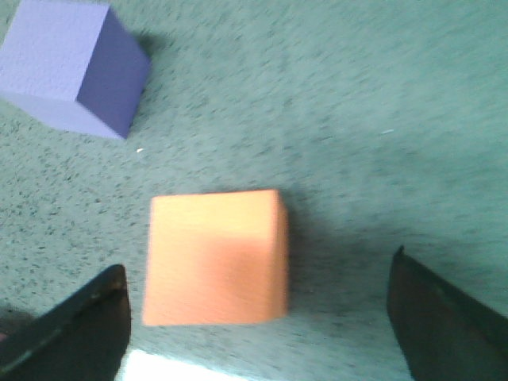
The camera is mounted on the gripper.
(1) Which side of the orange cube at (217, 271) is the purple cube at (75, 71) on, right or left?
A) right
B) left
Solution: B
(2) Using only one horizontal arrow key, which one, left or right, walks a crosshair from the purple cube at (75, 71) onto the orange cube at (217, 271)?
A) left
B) right
Solution: B
